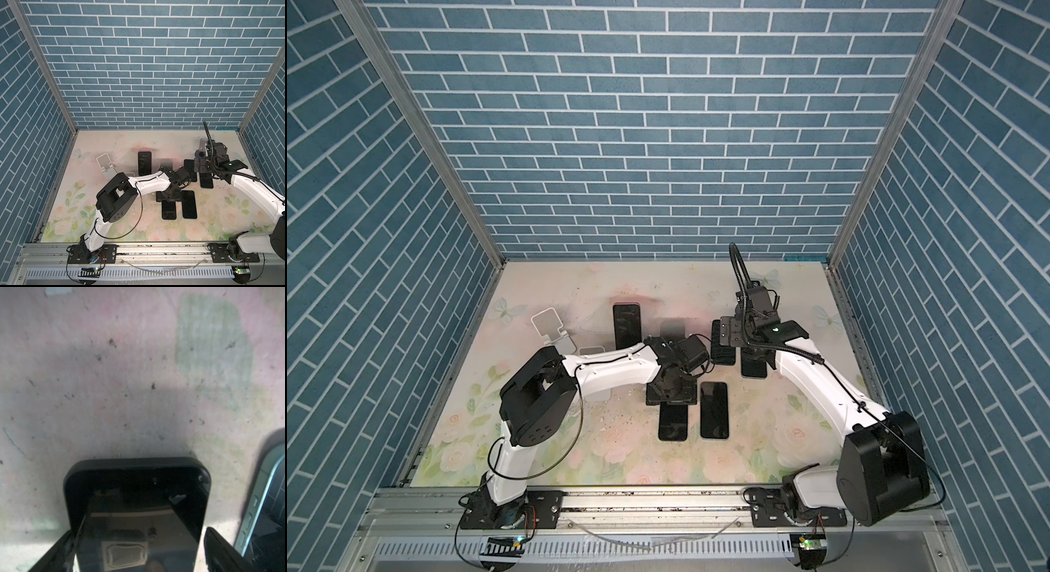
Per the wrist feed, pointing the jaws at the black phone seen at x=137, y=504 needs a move up.
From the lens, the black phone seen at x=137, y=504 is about 3.2 inches away.
